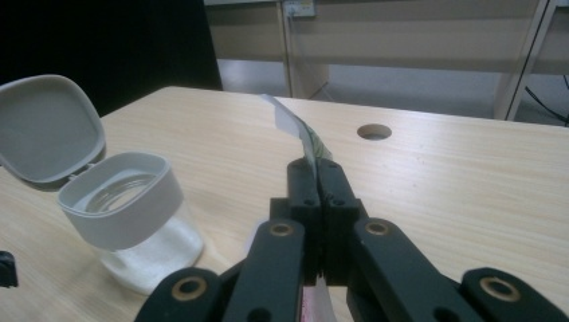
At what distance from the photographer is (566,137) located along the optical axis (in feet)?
1.217

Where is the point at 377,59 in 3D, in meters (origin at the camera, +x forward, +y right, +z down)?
(1.611, 0.520, -0.561)

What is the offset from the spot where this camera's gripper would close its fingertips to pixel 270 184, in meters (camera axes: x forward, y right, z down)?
(0.253, -0.026, 0.023)

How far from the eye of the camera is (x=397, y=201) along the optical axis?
0.314 meters

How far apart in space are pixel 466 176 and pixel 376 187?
0.103m

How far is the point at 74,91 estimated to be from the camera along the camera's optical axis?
0.237 m

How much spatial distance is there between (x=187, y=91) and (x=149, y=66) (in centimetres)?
68.8

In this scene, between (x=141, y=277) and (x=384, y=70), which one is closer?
(x=141, y=277)

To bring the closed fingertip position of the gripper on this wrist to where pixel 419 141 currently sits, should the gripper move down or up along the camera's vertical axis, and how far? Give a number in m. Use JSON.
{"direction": "up", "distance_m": 0.034}

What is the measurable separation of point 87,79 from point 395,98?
177.1 centimetres

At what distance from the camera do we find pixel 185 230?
259 mm

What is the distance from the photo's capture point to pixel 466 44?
1381mm

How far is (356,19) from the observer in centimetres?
152.9

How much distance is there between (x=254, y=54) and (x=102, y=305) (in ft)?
6.031

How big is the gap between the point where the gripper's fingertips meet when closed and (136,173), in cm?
20.4

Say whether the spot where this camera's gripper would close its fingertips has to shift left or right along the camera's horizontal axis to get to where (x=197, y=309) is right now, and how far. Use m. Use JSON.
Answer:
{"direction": "left", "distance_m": 0.023}

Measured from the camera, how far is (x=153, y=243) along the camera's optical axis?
0.233 m

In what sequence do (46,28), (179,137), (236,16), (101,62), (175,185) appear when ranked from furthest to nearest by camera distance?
(236,16)
(101,62)
(46,28)
(179,137)
(175,185)

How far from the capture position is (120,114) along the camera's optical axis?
24.05 inches

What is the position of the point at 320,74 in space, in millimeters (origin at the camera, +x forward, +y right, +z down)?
(2159, 268, -640)

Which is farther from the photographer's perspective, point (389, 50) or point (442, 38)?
point (389, 50)

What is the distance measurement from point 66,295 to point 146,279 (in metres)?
0.090

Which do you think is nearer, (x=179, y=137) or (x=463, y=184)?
(x=463, y=184)

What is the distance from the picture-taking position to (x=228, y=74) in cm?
274.8

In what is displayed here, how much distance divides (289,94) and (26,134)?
1.756 m

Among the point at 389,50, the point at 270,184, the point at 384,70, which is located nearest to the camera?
the point at 270,184

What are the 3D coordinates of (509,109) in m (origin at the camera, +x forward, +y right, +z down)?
(1.443, 1.124, -0.258)
